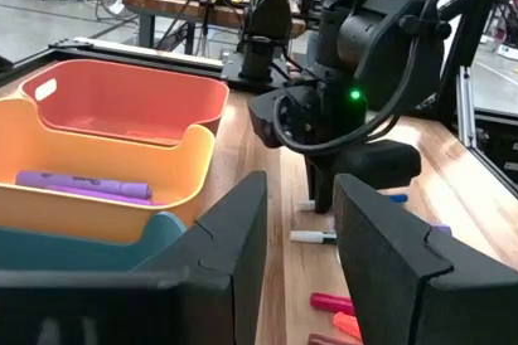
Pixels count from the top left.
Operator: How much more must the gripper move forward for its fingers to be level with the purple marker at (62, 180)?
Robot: The axial distance from the jaws to the purple marker at (62, 180) is 22.3 cm.
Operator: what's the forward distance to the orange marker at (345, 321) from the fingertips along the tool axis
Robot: The orange marker at (345, 321) lies ahead of the gripper tips, along the gripper axis, by 14.0 cm.
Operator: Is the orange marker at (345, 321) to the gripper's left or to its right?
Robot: Relative to my fingers, the orange marker at (345, 321) is on my right.
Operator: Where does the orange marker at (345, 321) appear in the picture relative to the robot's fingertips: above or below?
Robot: In the picture, the orange marker at (345, 321) is below the robot's fingertips.
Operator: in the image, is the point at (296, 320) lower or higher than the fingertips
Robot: The point at (296, 320) is lower in the image.
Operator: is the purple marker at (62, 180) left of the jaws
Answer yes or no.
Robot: Yes.
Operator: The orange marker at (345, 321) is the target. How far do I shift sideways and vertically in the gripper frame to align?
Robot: To center the orange marker at (345, 321) on the tool axis, the gripper moves 4.5 cm to the right and 19.1 cm down.
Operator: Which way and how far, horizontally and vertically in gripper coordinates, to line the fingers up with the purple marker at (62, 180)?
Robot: The sideways and vertical offset from the gripper's axis to the purple marker at (62, 180) is 19.7 cm to the left and 11.6 cm down.
